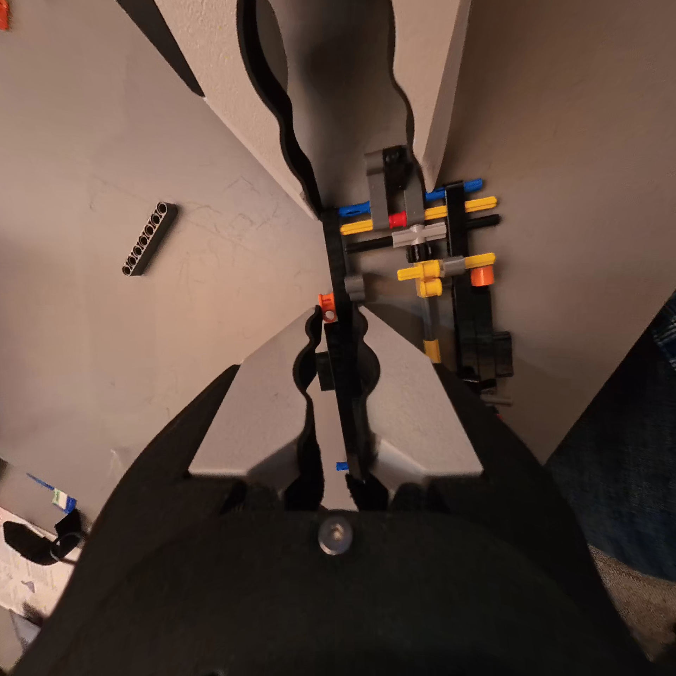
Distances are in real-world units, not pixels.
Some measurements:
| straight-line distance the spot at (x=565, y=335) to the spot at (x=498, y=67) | 12.0 centimeters. |
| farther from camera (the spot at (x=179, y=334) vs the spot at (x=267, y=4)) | The spot at (x=179, y=334). |
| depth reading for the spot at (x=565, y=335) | 13.7 centimeters. |
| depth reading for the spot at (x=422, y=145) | 10.2 centimeters. |
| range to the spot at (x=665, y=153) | 11.2 centimeters. |
